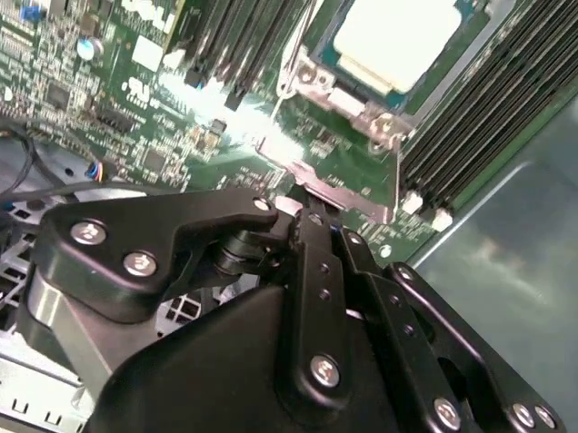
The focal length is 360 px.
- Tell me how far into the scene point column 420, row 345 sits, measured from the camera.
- 82mm
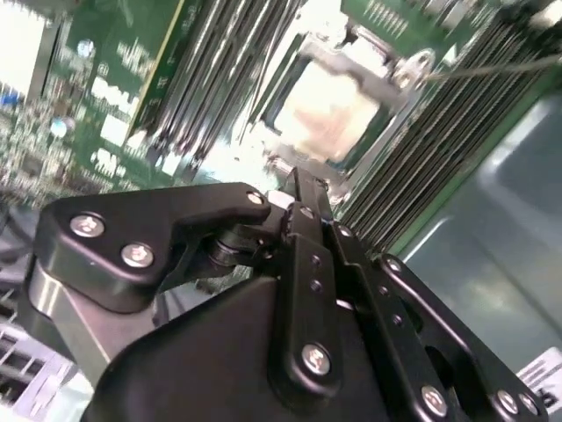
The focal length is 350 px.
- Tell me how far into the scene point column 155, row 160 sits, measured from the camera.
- 183mm
